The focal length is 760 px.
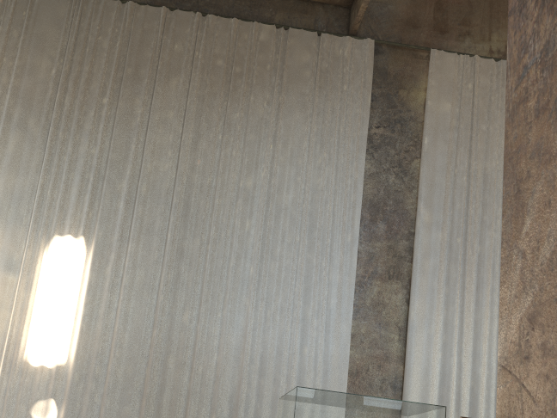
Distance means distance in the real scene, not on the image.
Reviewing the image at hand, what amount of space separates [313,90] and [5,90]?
506cm

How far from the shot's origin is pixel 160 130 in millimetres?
12333

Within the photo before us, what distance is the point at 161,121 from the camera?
1239cm

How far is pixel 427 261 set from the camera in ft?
40.1

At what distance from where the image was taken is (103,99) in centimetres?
1239

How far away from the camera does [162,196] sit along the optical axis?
11934mm

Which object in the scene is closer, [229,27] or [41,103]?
[41,103]

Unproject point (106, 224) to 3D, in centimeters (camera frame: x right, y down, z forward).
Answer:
(-268, 23, 1164)

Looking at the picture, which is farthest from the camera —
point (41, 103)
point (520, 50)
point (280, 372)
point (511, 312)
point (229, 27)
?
point (229, 27)

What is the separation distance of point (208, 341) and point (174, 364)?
607 mm

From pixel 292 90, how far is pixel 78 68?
3553 millimetres

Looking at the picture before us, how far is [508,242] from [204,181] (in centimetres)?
869

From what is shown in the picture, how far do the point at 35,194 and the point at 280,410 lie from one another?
27.5m

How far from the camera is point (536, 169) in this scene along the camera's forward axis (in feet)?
11.8

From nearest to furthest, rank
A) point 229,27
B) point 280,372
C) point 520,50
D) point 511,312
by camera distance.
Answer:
point 511,312 → point 520,50 → point 280,372 → point 229,27

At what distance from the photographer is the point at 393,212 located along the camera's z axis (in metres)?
12.6

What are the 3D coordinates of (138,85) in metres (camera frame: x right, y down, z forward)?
(-2.31, -2.02, 12.55)

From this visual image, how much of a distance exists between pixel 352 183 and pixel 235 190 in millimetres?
1911

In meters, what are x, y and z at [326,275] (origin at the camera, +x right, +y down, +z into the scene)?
(0.75, 1.05, 11.92)

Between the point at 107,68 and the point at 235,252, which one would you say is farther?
the point at 107,68

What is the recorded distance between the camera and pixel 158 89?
12.5 m

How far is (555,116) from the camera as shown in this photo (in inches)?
138

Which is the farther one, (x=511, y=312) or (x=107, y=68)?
(x=107, y=68)
